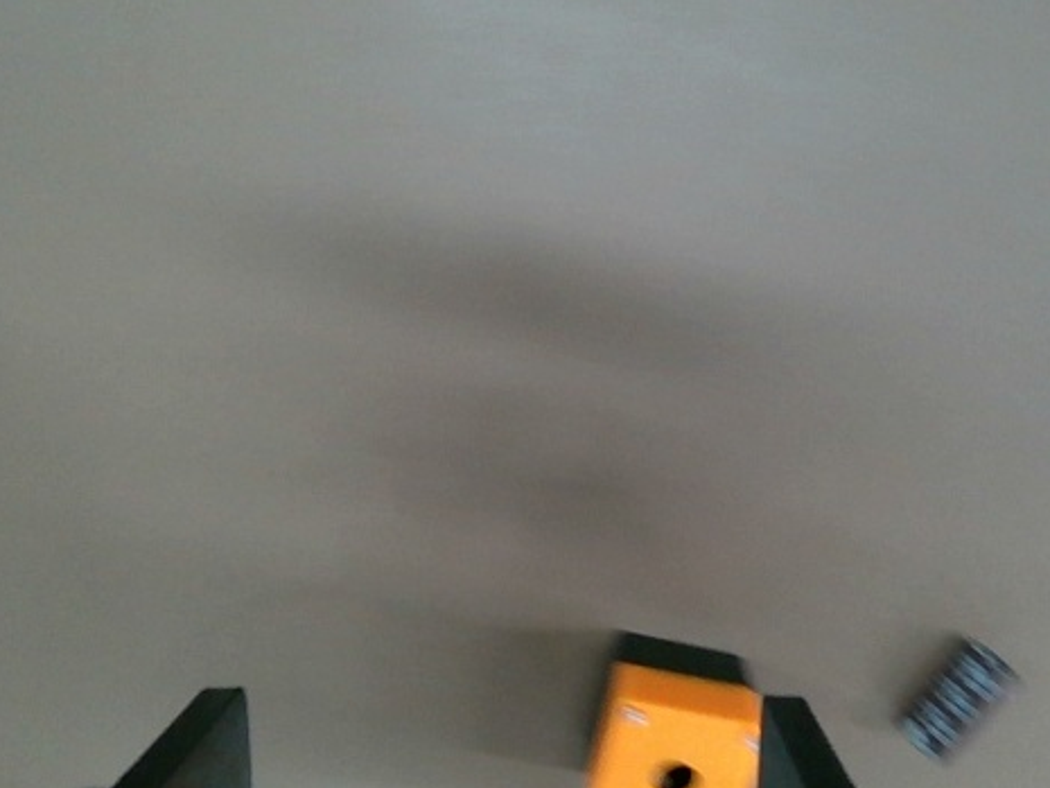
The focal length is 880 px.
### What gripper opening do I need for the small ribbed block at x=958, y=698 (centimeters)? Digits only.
3.2

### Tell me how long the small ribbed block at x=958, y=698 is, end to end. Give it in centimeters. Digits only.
6.4

